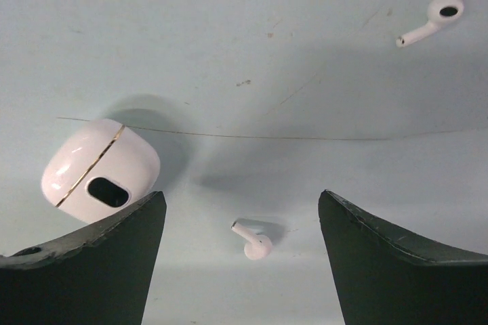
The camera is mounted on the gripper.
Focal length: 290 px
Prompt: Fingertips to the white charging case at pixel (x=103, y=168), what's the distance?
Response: 6.7 cm.

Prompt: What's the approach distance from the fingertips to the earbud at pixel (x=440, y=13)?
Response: 6.7 cm.

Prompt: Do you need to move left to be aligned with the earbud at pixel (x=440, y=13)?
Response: No.

